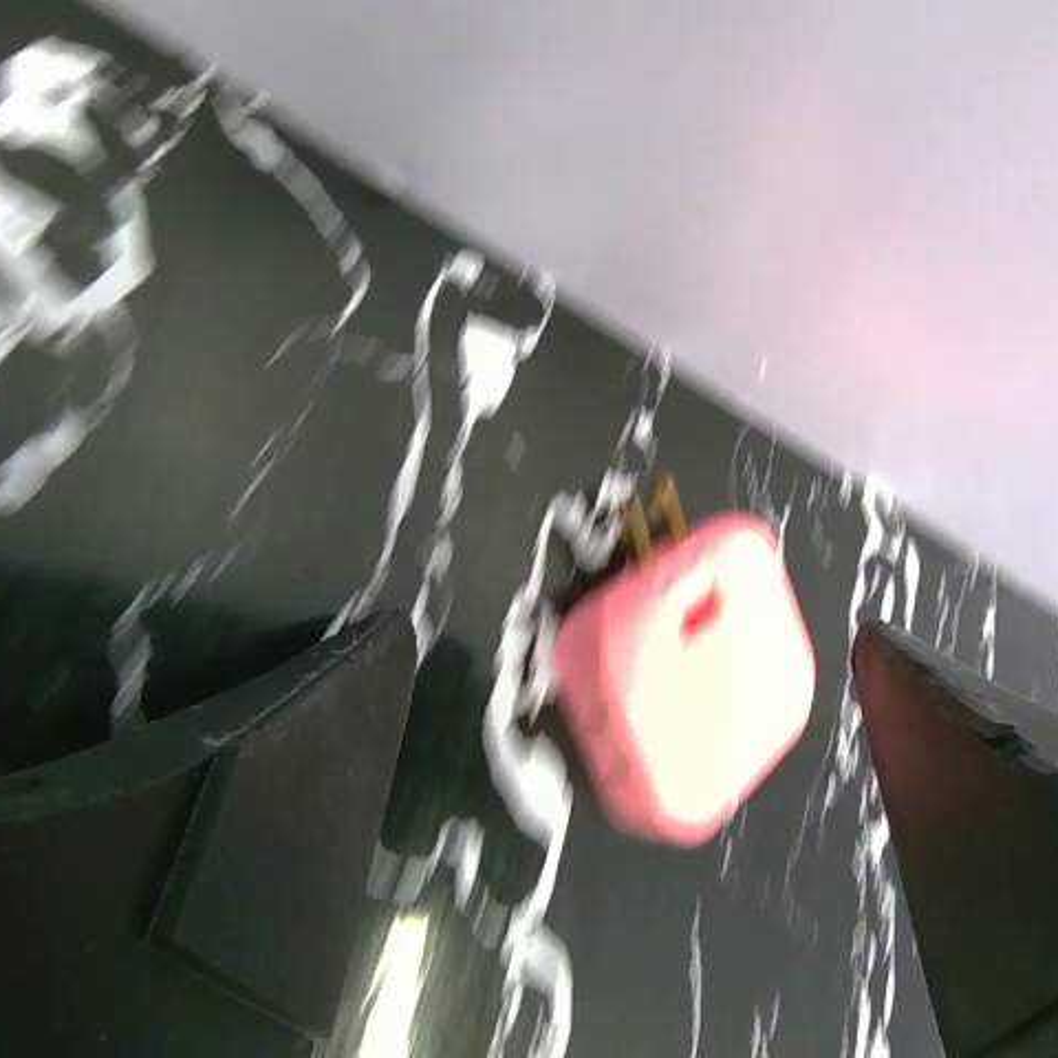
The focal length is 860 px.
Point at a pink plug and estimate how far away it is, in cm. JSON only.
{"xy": [684, 660], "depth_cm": 18.5}
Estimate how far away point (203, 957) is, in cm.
7.9
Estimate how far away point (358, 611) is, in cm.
15.1
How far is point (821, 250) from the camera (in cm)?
16.6
